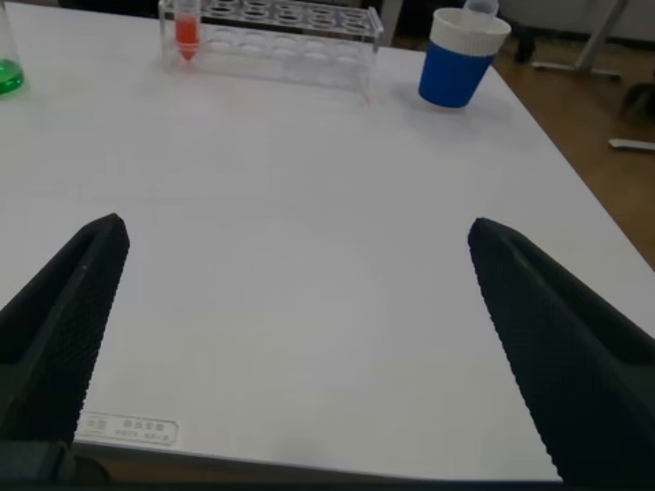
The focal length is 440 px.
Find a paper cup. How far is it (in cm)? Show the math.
Pixel: (464, 48)
Edge pixels: (449, 106), (470, 28)
Apparent size = sqrt((470 - 449)^2 + (106 - 28)^2) = 81 px
Actual size: about 8.2 cm
Depth = focal length * actual size / apparent size = 440 * 8.2 / 81 = 44.5 cm
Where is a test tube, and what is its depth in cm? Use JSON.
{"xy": [188, 33], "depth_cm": 48.5}
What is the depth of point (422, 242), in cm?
33.5
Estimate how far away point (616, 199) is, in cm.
170.3
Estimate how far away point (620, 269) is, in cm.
33.3
